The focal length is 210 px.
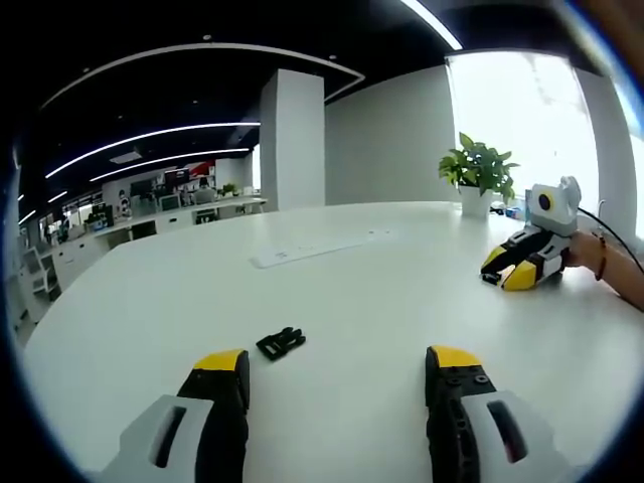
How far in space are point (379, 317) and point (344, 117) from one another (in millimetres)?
3634

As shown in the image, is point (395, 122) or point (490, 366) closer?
point (490, 366)

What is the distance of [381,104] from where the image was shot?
2391 millimetres

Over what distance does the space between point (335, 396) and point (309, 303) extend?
10.0 cm

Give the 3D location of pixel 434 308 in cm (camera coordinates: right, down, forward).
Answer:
(9.0, 4.9, 16.9)

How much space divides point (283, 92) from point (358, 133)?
130.2 cm

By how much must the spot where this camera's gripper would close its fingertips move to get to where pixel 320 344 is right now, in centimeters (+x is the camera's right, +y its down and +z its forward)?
(-0.5, 1.2, 1.1)

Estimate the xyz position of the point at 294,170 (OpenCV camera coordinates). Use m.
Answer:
(-0.446, -0.968, 2.358)

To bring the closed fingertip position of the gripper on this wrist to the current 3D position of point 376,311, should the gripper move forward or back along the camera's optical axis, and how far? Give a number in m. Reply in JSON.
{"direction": "forward", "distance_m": 0.048}

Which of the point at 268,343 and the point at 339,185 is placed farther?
the point at 339,185

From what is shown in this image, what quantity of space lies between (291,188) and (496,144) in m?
2.37

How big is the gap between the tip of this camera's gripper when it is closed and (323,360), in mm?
18

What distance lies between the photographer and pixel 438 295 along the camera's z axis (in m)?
0.19

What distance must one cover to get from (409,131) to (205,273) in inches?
107.94

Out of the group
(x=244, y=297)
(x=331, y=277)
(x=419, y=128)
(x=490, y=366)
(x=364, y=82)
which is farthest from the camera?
(x=364, y=82)

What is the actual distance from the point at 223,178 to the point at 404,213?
5243 millimetres

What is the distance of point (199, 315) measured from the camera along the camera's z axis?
161 millimetres

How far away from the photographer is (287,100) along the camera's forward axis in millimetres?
2119

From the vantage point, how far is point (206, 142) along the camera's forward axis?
419.7 cm

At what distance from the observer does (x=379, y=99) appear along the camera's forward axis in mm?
2391

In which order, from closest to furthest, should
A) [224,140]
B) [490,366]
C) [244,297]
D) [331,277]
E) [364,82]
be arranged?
[490,366] → [244,297] → [331,277] → [364,82] → [224,140]

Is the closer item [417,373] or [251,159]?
[417,373]

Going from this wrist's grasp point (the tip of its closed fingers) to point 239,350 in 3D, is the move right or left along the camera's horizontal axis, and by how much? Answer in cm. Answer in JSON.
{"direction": "left", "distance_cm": 4.8}

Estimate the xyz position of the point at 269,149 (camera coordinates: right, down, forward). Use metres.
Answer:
(-0.770, -1.261, 2.307)

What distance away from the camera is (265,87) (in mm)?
2260

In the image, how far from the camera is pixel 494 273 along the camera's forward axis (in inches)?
8.24

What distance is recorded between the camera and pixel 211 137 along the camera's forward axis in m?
4.14
